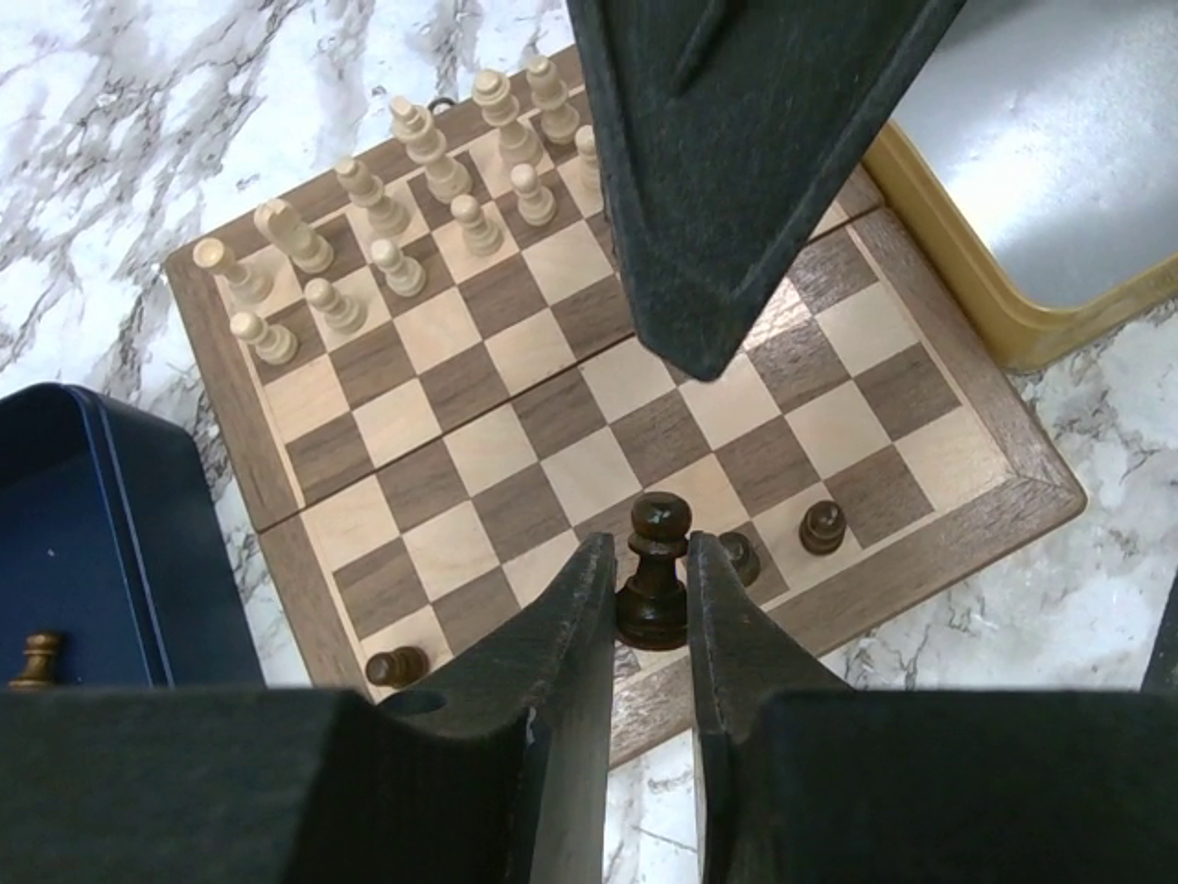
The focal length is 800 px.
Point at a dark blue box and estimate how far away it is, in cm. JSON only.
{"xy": [63, 542], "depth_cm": 35.0}
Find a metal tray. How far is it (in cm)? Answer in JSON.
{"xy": [1116, 124], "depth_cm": 35.0}
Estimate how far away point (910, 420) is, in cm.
30.4
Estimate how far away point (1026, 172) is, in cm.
34.8
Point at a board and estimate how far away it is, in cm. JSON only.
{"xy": [459, 433], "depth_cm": 31.9}
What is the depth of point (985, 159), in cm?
35.2
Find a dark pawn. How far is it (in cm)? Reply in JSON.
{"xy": [648, 603], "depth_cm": 14.2}
